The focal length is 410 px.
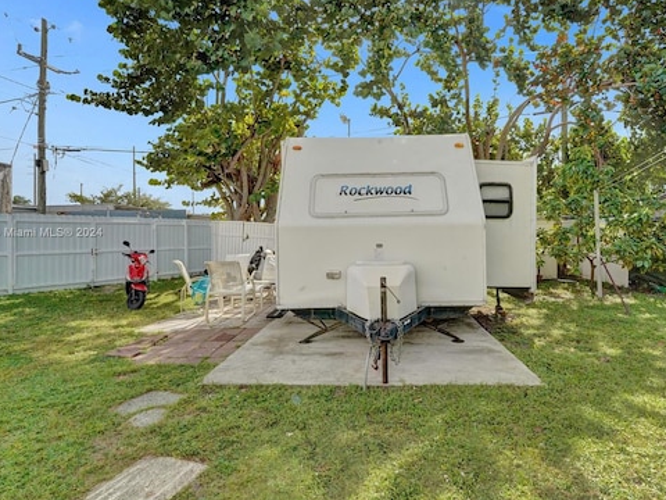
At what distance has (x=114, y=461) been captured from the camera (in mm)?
2793

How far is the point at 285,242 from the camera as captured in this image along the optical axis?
15.7 ft

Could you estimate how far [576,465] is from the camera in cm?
249

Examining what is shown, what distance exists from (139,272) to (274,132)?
23.4 ft

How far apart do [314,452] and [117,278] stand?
9784 millimetres

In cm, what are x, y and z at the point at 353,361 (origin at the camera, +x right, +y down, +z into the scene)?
(24, 123, 460)

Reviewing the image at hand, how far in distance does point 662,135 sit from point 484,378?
10.2 metres

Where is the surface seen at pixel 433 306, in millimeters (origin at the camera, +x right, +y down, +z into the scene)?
(1181, 651, 4733)

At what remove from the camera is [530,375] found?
3.99 meters

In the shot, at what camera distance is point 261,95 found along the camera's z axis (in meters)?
12.5

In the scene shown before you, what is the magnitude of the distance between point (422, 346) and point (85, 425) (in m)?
3.48

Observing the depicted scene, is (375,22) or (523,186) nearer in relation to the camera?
(523,186)

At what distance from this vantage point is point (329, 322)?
6.31 metres

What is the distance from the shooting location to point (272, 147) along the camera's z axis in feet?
48.7

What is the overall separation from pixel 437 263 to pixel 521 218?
175cm

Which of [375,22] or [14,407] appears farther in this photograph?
[375,22]

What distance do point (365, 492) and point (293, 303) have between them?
106 inches

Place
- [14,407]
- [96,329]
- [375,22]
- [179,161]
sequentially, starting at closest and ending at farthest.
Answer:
[14,407]
[96,329]
[375,22]
[179,161]

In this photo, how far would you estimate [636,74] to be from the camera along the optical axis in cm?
892

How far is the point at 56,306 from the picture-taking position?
829cm

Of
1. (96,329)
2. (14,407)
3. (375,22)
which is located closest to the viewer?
(14,407)

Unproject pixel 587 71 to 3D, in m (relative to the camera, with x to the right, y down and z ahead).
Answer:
(6.44, -4.50, 9.70)

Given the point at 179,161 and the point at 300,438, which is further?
the point at 179,161
